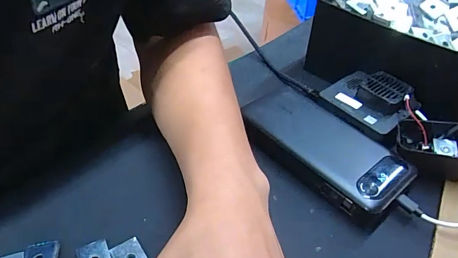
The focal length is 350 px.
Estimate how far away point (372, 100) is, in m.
0.330
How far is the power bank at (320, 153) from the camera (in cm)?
32.1
